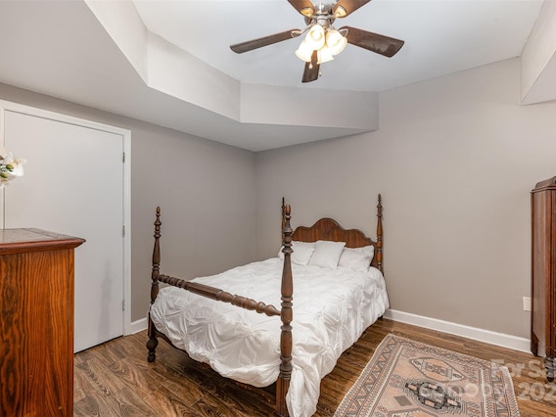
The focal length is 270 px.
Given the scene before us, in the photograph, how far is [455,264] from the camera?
2872 millimetres

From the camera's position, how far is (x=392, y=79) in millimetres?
3003

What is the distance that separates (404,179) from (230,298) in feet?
8.05

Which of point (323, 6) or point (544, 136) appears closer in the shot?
point (323, 6)

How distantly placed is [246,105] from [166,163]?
1.20m

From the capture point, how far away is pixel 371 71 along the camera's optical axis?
2801 millimetres

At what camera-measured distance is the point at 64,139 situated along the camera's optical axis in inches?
96.8

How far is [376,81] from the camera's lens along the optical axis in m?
3.04

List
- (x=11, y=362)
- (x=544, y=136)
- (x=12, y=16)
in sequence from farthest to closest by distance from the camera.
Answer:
(x=544, y=136)
(x=12, y=16)
(x=11, y=362)

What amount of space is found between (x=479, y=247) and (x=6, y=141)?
4.37 metres

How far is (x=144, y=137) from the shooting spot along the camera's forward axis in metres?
3.04

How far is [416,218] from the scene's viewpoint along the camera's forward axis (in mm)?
3106

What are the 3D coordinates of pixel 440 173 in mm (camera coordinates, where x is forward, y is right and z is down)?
(2947, 1798, -385)

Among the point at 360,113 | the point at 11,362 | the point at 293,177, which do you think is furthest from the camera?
the point at 293,177

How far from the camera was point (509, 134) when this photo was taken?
8.49 ft

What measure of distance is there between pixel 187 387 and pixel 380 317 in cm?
231

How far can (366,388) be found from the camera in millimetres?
2025

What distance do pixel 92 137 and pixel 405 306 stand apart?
3872 mm

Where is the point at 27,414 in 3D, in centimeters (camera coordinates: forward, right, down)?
(95, -89, 73)

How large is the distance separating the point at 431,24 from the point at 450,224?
1.92 m

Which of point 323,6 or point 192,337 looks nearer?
point 323,6

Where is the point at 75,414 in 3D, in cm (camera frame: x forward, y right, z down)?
(178, -134, 136)

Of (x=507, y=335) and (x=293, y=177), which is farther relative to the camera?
(x=293, y=177)
